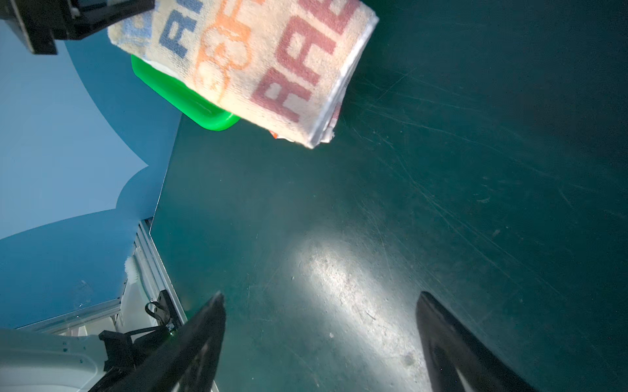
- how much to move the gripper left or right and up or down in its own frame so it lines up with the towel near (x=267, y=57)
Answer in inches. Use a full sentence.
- The in-plane displacement from the gripper axis to the towel near (x=267, y=57) amounts to 1.5in left and 3.6in up.
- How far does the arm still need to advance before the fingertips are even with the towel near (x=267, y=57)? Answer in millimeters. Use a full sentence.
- Only counting the approach direction, the towel near (x=267, y=57) is forward of the fingertip plane by 154mm.
